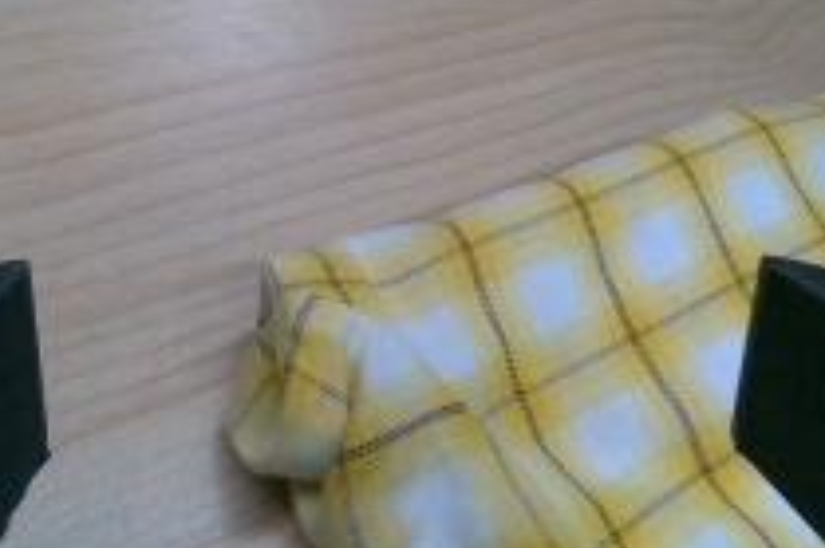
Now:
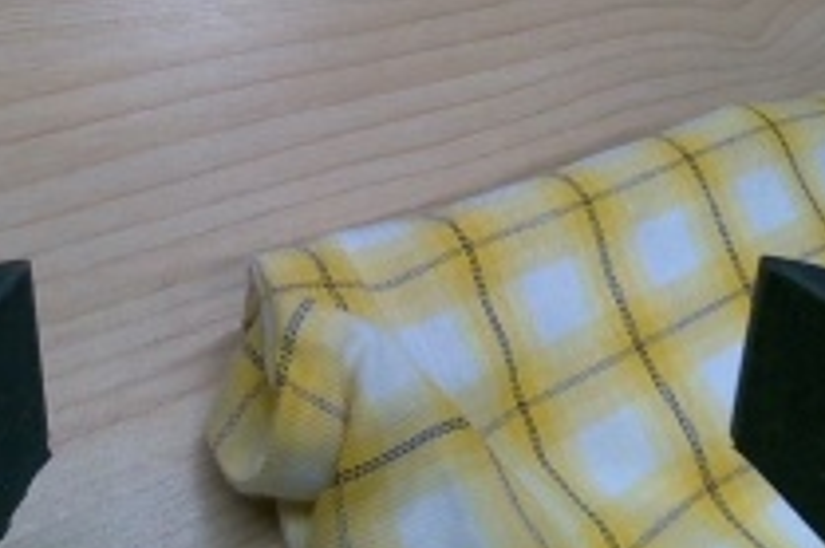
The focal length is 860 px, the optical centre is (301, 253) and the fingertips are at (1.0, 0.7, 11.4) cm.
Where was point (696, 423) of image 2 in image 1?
[691, 410]
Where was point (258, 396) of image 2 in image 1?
[270, 385]
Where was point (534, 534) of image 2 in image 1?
[528, 509]
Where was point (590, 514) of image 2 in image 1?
[585, 494]
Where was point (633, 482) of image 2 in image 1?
[629, 465]
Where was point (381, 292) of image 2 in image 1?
[383, 288]
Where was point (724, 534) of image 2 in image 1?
[719, 514]
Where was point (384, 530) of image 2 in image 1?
[388, 505]
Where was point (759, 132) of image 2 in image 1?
[751, 134]
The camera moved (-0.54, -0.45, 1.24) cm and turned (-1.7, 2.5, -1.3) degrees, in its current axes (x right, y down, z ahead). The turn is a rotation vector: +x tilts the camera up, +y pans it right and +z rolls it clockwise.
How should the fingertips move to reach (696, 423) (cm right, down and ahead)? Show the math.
Match in image 1: (691, 410)
Lens distortion: small
Corrected for the turn = (691, 410) rotated by (1.7, -2.5, 1.3) degrees = (642, 389)
Parallax in x = 642 - 696 = -54 px
Pixels from centre = 642 - 301 = 341 px
Depth = (focal length * move right - pixels from centre * move ahead) / parallax = (860 * (-0.54) - 341 * 1.24) / (-54) = (-464.4 - 422.84) / (-54) = -887.24 / (-54) = 16.4 cm
Right of the camera = (x - centre x) * depth / focal length = (696 - 301) * 16.4 / 860 = 7.5 cm
Down from the camera = (y - centre y) * depth / focal length = (423 - 253) * 16.4 / 860 = 3.2 cm
Offset = (right, down, depth) - fingertips = (7.5, 3.2, 16.4) - (1.0, 0.7, 11.4) = (6.5, 2.5, 5.0) cm
If I closed now, would that point be between the fingertips? no
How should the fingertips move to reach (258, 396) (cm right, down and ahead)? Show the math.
Match in image 1: (270, 385)
Lens distortion: small
Corrected for the turn = (270, 385) rotated by (1.7, -2.5, 1.3) degrees = (230, 358)
Parallax in y = 358 - 396 = -38 px
Pixels from centre = 358 - 253 = 105 px
Depth = (focal length * move down - pixels from centre * move ahead) / parallax = (860 * (-0.45) - 105 * 1.24) / (-38) = (-387 - 130.2) / (-38) = -517.2 / (-38) = 13.6 cm
Right of the camera = (x - centre x) * depth / focal length = (258 - 301) * 13.6 / 860 = -0.7 cm
Down from the camera = (y - centre y) * depth / focal length = (396 - 253) * 13.6 / 860 = 2.3 cm
Offset = (right, down, depth) - fingertips = (-0.7, 2.3, 13.6) - (1.0, 0.7, 11.4) = (-1.7, 1.6, 2.2) cm
If I closed now, would that point be between the fingertips? no
